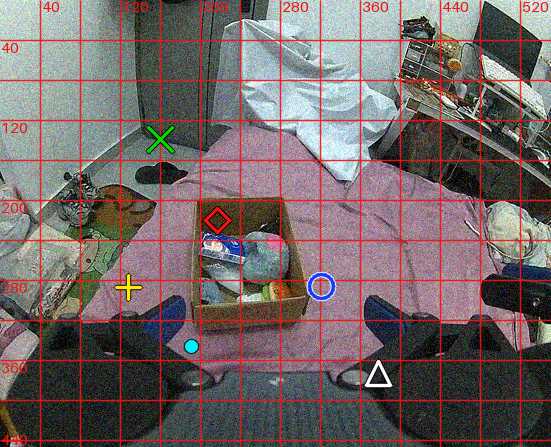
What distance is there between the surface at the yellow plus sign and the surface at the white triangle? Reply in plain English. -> Between the surface at the yellow plus sign and the surface at the white triangle, the distance is 450 millimetres.
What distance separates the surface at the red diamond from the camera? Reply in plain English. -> The surface at the red diamond has a depth from the camera of 491 millimetres.
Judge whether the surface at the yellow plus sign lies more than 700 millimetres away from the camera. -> no
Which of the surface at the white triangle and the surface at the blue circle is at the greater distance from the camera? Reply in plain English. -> Of the surface at the white triangle and the surface at the blue circle, the one with the larger depth is the surface at the blue circle.
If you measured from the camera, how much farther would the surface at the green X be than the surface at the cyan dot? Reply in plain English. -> The surface at the green X is more remote from the camera than the surface at the cyan dot by 1234 millimetres.
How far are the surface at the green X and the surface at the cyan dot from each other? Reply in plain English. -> Between the surface at the green X and the surface at the cyan dot, the distance is 1559 millimetres.
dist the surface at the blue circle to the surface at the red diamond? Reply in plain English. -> The vector from the surface at the blue circle to the surface at the red diamond has a length of 219 millimetres.
